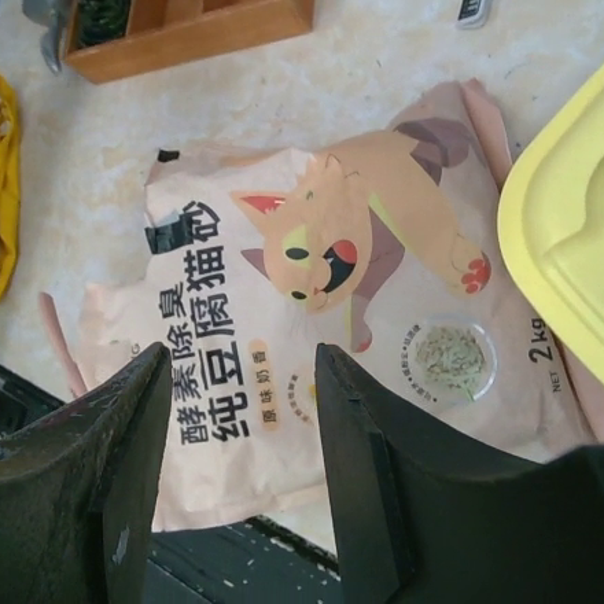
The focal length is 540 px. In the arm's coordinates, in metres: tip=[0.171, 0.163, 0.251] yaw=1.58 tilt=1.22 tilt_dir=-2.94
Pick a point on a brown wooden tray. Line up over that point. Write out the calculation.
Brown wooden tray: at (206, 0)
Where the gripper would land: (420, 406)
Offset right in the image: about -0.146 m
Offset up in the image: about 0.355 m
Image right, in the arm's axes = (cos(yaw), sin(yaw)) = (cos(1.58), sin(1.58)) = (-0.009, 1.000)
Image up, in the arm's axes = (-sin(yaw), cos(yaw)) = (-1.000, -0.009)
Move = offset right * image right + offset up * image up = -0.146 * (-0.009, 1.000) + 0.355 * (-1.000, -0.009) = (-0.354, -0.149) m
Goal = tip + move = (0.171, 0.163) + (-0.354, -0.149) = (-0.183, 0.014) m
Distance to move = sqrt((-0.354)^2 + (-0.149)^2) = 0.384 m
Lined up to begin with (within 0.02 m)? 0.384 >= 0.02, so no
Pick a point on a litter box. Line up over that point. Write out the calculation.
Litter box: at (599, 260)
Where the gripper would land: (420, 406)
Offset right in the image: about 0.105 m
Offset up in the image: about 0.056 m
Image right, in the arm's axes = (cos(yaw), sin(yaw)) = (cos(1.58), sin(1.58)) = (-0.009, 1.000)
Image up, in the arm's axes = (-sin(yaw), cos(yaw)) = (-1.000, -0.009)
Move = offset right * image right + offset up * image up = 0.105 * (-0.009, 1.000) + 0.056 * (-1.000, -0.009) = (-0.057, 0.104) m
Goal = tip + move = (0.171, 0.163) + (-0.057, 0.104) = (0.114, 0.267) m
Distance to move = sqrt((-0.057)^2 + 0.104^2) = 0.119 m
Lined up to begin with (within 0.02 m)? 0.119 >= 0.02, so no
